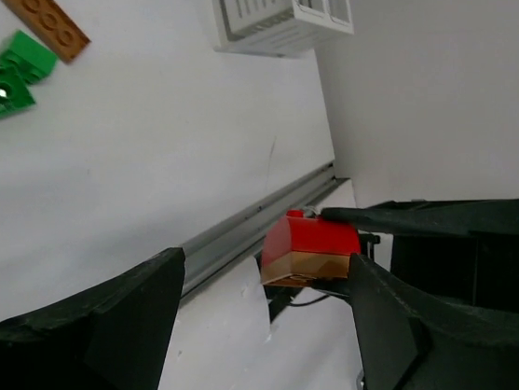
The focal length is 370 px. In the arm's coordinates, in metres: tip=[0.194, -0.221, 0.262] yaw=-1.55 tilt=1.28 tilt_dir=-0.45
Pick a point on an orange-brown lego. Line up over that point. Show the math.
Orange-brown lego: at (34, 7)
Where the gripper would land: (7, 261)
Gap right in the picture ≈ -0.007 m, after correcting for the viewing angle (in raw pixels, the point is right of the landing spot)
Gap up in the picture ≈ 0.211 m
Picture right, in the arm's axes = (cos(yaw), sin(yaw)) = (cos(-1.55), sin(-1.55)) = (0.021, -1.000)
Picture up, in the arm's axes = (-sin(yaw), cos(yaw)) = (1.000, 0.021)
Move = gap right * picture right + gap up * picture up = -0.007 * (0.021, -1.000) + 0.211 * (1.000, 0.021) = (0.211, 0.011) m
Target = tip + move = (0.194, -0.221) + (0.211, 0.011) = (0.405, -0.210) m
Distance to move = sqrt(0.211^2 + 0.011^2) = 0.211 m
Lined up to begin with (within 0.02 m)? 0.211 >= 0.02, so no
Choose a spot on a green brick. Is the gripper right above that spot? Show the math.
Green brick: at (22, 52)
Where the gripper would land: (7, 261)
Gap right in the picture ≈ -0.019 m, after correcting for the viewing angle (in raw pixels, the point is right of the landing spot)
Gap up in the picture ≈ 0.156 m
Picture right, in the arm's axes = (cos(yaw), sin(yaw)) = (cos(-1.55), sin(-1.55)) = (0.021, -1.000)
Picture up, in the arm's axes = (-sin(yaw), cos(yaw)) = (1.000, 0.021)
Move = gap right * picture right + gap up * picture up = -0.019 * (0.021, -1.000) + 0.156 * (1.000, 0.021) = (0.156, 0.022) m
Target = tip + move = (0.194, -0.221) + (0.156, 0.022) = (0.350, -0.199) m
Distance to move = sqrt(0.156^2 + 0.022^2) = 0.158 m
Lined up (within 0.02 m)? 0.158 >= 0.02, so no
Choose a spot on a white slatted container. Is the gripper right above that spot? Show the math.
White slatted container: at (279, 22)
Where the gripper would land: (7, 261)
Gap right in the picture ≈ 0.211 m
Gap up in the picture ≈ 0.290 m
Picture right, in the arm's axes = (cos(yaw), sin(yaw)) = (cos(-1.55), sin(-1.55)) = (0.021, -1.000)
Picture up, in the arm's axes = (-sin(yaw), cos(yaw)) = (1.000, 0.021)
Move = gap right * picture right + gap up * picture up = 0.211 * (0.021, -1.000) + 0.290 * (1.000, 0.021) = (0.294, -0.205) m
Target = tip + move = (0.194, -0.221) + (0.294, -0.205) = (0.488, -0.426) m
Distance to move = sqrt(0.294^2 + (-0.205)^2) = 0.358 m
Lined up (within 0.02 m)? 0.358 >= 0.02, so no
